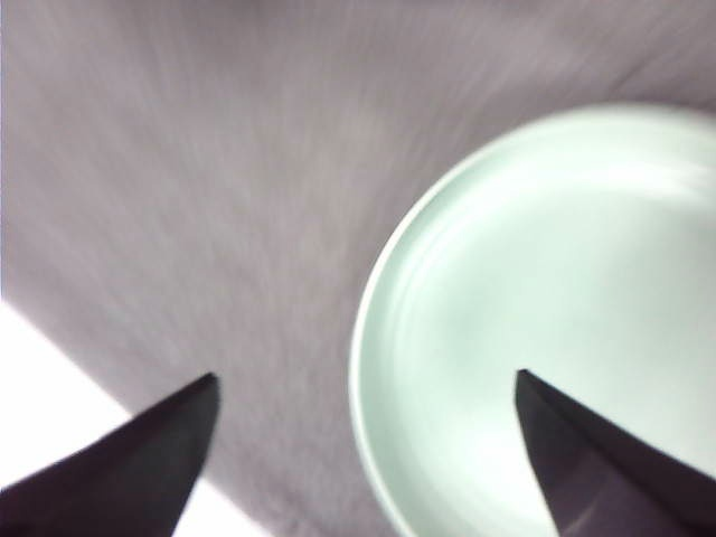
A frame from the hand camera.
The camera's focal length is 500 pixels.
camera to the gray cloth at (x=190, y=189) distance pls Around 235 millimeters.
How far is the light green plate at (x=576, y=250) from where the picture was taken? 213 millimeters from the camera.
